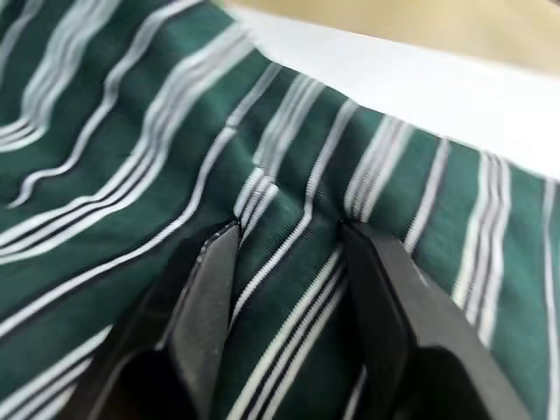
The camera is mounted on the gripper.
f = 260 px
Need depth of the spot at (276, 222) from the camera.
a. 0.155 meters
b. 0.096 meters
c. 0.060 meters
b
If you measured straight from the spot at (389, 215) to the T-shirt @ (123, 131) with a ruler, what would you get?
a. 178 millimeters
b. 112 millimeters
b
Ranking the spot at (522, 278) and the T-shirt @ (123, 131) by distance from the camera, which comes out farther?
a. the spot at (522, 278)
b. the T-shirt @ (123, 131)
b
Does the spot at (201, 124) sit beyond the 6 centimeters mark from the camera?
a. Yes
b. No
a
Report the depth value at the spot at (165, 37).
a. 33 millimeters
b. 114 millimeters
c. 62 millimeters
b
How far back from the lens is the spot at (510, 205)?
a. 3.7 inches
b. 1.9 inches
a
